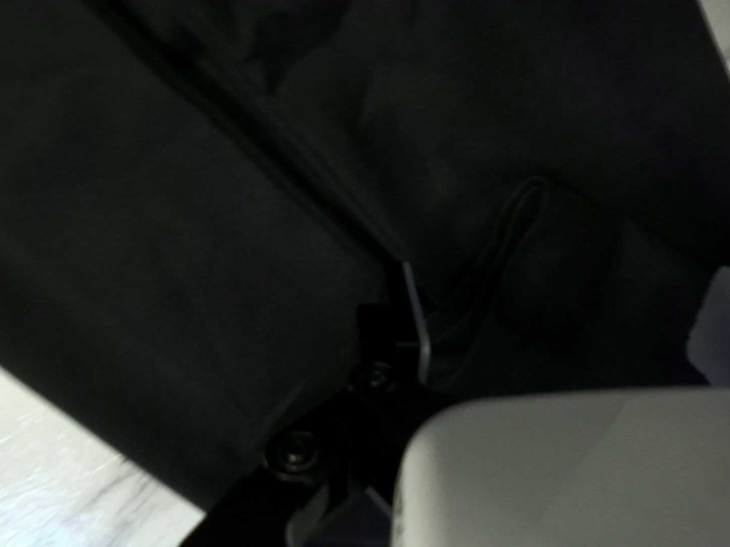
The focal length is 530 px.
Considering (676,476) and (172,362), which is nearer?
(676,476)

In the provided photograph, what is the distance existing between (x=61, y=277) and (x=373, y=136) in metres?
0.11

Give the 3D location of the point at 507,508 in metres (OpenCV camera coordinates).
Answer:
(0.018, 0.029, 0.067)

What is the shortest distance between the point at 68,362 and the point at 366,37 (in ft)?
0.48

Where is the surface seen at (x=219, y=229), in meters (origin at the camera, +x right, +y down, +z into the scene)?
(-0.047, -0.014, 0.172)

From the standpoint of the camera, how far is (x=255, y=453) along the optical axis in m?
0.21

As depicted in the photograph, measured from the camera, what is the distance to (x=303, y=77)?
0.15 m

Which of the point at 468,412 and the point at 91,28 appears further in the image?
the point at 91,28

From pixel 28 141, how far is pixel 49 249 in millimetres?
34

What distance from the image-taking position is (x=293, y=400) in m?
0.20

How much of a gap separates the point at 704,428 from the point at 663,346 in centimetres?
14.8

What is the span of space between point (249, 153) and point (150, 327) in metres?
0.07

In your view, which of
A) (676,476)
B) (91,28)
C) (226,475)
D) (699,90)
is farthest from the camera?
(226,475)

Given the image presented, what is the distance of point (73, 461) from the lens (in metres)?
0.20

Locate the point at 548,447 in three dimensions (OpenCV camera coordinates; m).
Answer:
(0.025, 0.024, 0.074)

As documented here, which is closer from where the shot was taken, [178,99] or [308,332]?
[178,99]

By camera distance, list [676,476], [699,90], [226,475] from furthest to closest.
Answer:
1. [226,475]
2. [699,90]
3. [676,476]

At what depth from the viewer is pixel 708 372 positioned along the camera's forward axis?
15.0 cm

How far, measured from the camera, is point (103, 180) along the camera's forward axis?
0.16 m

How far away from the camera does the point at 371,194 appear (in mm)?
173

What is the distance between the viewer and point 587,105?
169 mm

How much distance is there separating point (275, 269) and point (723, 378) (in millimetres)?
131

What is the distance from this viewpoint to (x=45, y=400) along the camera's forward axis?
187 mm
